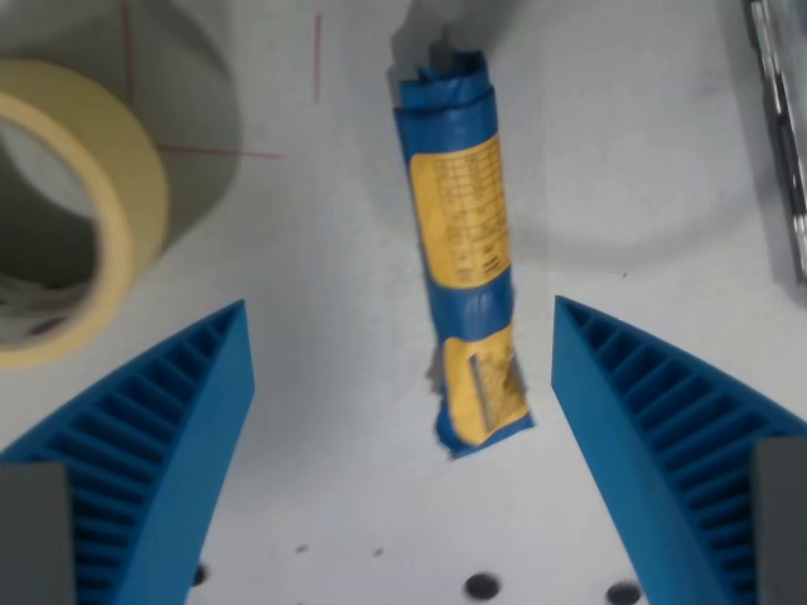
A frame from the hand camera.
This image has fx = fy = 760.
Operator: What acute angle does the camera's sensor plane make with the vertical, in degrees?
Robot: 66°
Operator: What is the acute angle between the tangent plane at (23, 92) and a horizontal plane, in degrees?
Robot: 90°
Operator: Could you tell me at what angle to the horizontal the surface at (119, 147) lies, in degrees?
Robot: 90°
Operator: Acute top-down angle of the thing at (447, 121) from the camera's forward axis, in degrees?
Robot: 9°
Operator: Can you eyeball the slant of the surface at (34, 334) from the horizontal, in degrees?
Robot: 84°
